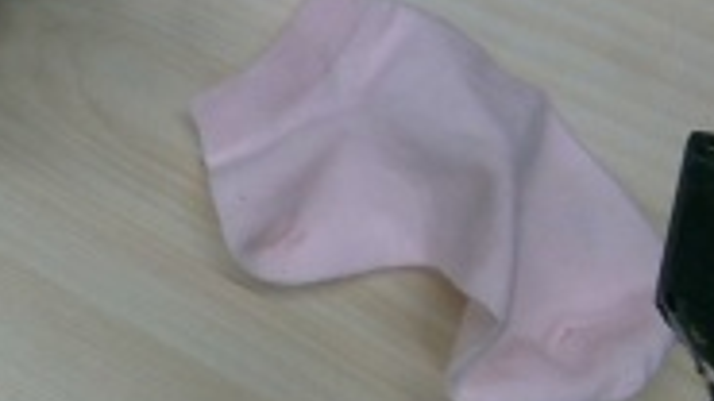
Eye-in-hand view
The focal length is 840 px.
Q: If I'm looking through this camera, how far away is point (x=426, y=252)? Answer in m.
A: 0.262 meters
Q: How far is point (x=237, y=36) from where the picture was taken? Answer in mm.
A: 263 millimeters
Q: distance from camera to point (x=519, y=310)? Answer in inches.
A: 10.5 inches
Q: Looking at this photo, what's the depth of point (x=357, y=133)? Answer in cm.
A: 26.3 centimeters
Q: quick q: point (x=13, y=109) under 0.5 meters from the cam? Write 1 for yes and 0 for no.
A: 1
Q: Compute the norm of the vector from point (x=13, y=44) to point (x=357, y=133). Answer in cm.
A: 11.4 centimeters
